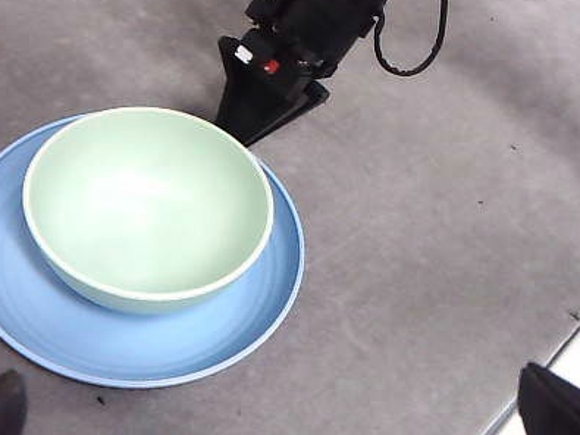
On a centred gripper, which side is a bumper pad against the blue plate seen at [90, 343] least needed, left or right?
right

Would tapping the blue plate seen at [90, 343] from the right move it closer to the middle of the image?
no

